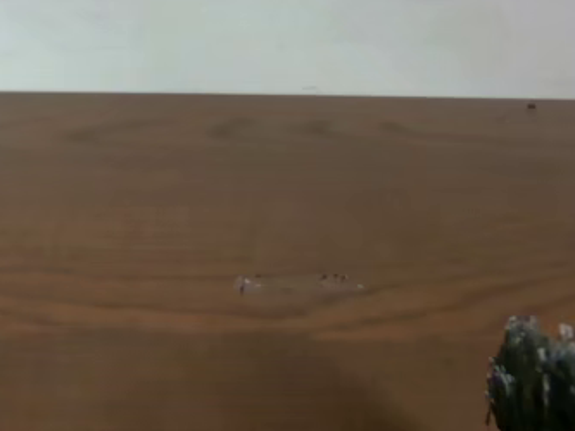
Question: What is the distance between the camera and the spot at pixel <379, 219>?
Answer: 43.9 centimeters

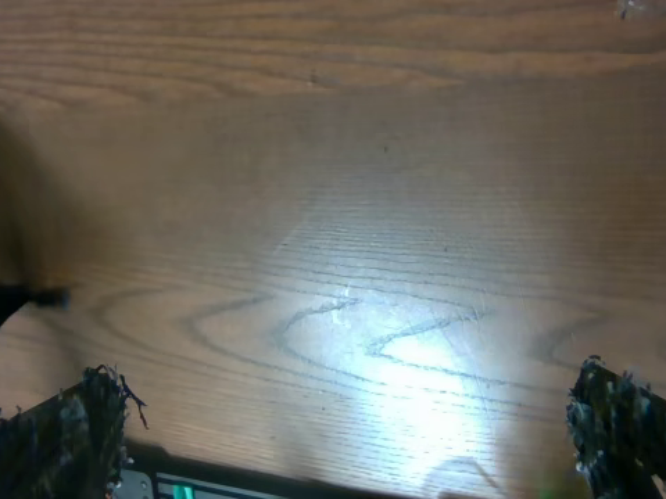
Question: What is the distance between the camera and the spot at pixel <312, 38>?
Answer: 35.9 centimeters

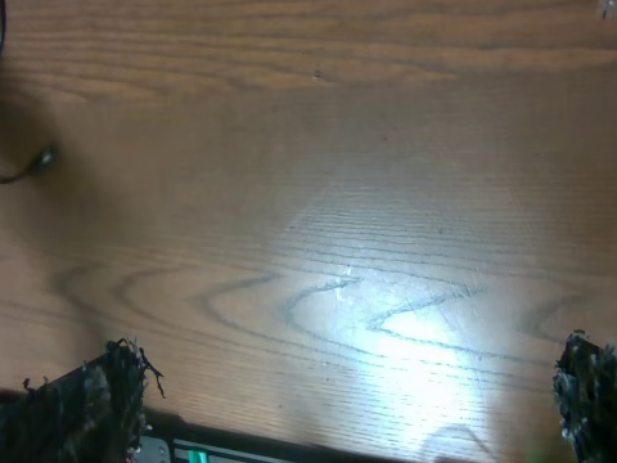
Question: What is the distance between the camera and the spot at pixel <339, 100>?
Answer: 36.6 centimeters

